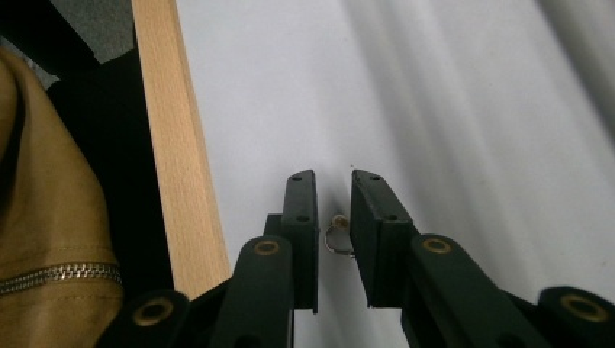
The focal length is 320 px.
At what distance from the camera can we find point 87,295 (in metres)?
0.142

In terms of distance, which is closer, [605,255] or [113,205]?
[605,255]

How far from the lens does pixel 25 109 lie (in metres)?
0.191

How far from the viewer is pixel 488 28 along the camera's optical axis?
124mm

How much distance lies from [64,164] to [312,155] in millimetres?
142

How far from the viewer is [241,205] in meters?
0.119

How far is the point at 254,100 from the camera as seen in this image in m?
0.128

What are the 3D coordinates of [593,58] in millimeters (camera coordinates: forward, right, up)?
(118, 108, 44)

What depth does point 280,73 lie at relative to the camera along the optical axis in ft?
0.423

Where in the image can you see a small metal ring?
(337, 234)

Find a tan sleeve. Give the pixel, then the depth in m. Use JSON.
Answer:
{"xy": [44, 218], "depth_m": 0.154}

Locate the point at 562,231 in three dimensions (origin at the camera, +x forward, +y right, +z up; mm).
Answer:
(106, 87, -19)

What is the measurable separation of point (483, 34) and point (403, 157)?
0.061 meters

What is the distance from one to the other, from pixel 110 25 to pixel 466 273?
3.955 feet

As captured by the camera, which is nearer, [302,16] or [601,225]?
[601,225]

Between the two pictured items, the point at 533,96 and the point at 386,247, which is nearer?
the point at 386,247

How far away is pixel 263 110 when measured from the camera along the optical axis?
0.414 feet

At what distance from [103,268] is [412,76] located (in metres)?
0.165

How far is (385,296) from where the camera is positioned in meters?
0.078
